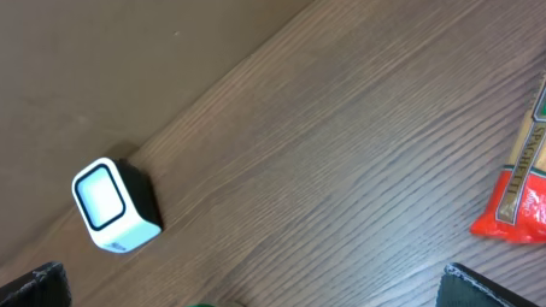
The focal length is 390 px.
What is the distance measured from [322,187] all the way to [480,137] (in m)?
0.181

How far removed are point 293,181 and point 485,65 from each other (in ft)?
0.844

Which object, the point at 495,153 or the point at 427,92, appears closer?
the point at 495,153

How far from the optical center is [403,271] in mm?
426

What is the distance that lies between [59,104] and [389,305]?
479mm

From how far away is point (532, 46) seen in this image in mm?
427

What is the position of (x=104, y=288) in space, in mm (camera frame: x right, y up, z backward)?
(-264, -211, -603)

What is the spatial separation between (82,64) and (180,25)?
13.4 centimetres

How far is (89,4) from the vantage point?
1.390 ft

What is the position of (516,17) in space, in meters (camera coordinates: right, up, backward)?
(0.270, 0.152, -0.442)

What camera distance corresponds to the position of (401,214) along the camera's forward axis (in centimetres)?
44.1

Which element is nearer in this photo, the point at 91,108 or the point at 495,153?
the point at 495,153

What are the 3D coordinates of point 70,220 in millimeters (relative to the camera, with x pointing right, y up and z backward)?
(-360, -120, -677)

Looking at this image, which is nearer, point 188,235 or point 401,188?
point 401,188

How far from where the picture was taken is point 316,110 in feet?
1.712

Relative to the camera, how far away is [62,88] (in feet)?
1.617

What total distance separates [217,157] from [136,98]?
0.485ft

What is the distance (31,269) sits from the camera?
690mm

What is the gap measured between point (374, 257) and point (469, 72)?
0.765 feet

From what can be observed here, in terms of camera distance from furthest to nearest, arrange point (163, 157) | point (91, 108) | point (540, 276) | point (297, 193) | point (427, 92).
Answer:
point (163, 157) > point (91, 108) > point (297, 193) > point (427, 92) > point (540, 276)

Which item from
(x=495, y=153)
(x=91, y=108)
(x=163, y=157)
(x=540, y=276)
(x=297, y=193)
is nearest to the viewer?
(x=540, y=276)

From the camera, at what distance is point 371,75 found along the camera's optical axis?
1.641 ft

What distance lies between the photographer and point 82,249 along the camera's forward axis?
0.645m
